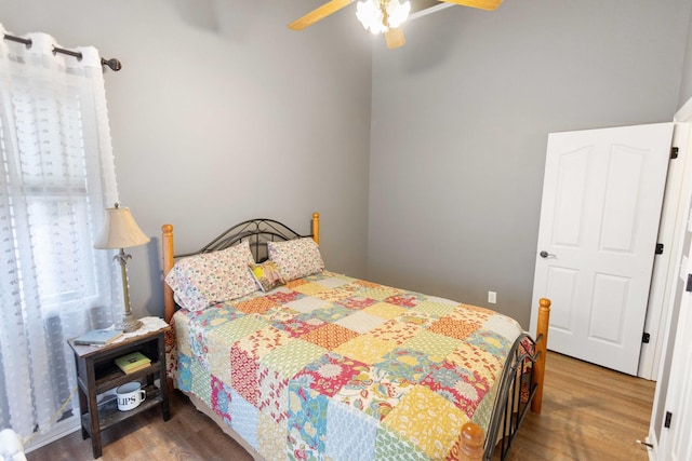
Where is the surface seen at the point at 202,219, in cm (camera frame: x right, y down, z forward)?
(-113, -8, 269)

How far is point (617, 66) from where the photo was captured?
2.68 m

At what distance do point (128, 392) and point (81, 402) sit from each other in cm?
23

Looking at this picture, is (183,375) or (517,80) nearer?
(183,375)

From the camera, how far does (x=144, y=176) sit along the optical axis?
233cm

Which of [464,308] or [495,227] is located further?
[495,227]

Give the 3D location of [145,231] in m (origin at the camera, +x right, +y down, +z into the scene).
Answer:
(-1.39, 0.01, 2.37)

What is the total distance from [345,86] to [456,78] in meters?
1.17

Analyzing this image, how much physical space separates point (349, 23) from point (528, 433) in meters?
3.99

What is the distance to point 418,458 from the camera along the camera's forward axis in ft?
3.84

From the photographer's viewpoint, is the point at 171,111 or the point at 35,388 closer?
the point at 35,388

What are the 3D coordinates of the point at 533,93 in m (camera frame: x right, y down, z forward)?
(1.69, -1.23, 3.07)

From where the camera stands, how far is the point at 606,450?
77.5 inches

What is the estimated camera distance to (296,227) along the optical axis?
3.44 m

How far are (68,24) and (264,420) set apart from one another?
2425 mm

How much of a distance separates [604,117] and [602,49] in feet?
1.76

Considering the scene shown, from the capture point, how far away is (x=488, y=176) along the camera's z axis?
3402 millimetres

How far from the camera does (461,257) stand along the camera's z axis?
3.66 m

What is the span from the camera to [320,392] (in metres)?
1.45

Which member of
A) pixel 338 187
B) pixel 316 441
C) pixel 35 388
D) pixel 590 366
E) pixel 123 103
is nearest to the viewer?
pixel 316 441

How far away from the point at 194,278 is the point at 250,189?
985 millimetres

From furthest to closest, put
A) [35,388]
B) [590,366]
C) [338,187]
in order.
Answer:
1. [338,187]
2. [590,366]
3. [35,388]

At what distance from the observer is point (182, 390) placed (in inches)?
89.4
